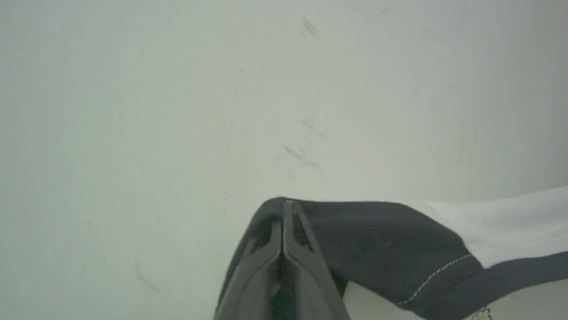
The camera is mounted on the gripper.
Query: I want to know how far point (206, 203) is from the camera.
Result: 0.19 m
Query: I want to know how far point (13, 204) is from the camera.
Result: 0.15 m
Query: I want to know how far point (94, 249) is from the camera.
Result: 0.16 m
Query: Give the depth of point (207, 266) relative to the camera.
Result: 0.17 m
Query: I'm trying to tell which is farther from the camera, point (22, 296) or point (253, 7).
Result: point (253, 7)
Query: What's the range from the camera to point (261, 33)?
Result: 0.20 m
